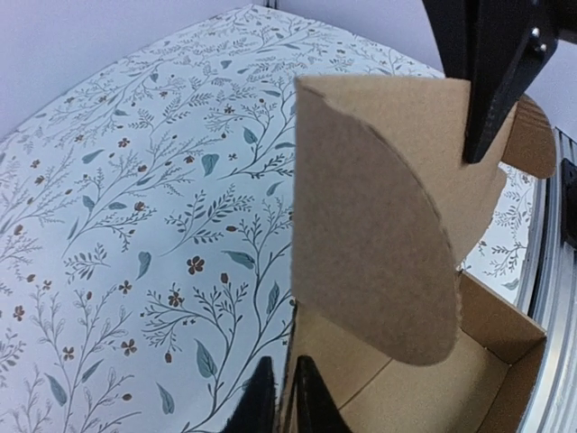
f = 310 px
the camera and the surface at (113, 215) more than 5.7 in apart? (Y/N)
Y

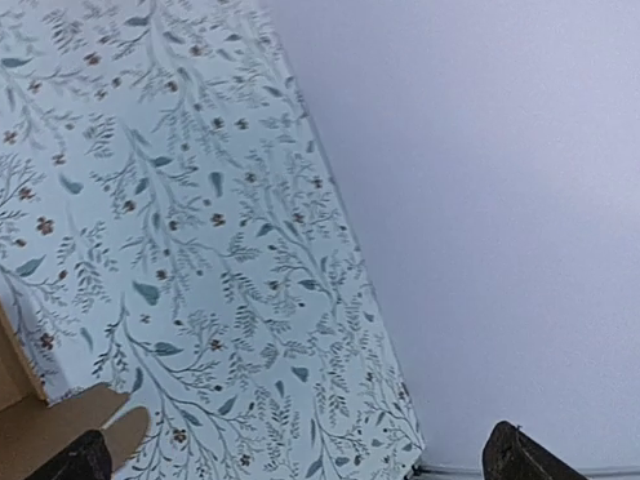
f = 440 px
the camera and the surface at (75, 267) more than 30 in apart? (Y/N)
N

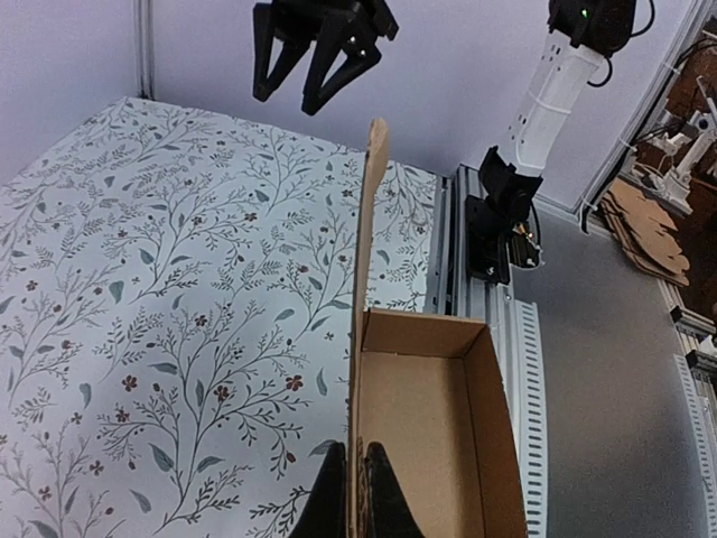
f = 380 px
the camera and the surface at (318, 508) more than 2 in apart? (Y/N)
Y

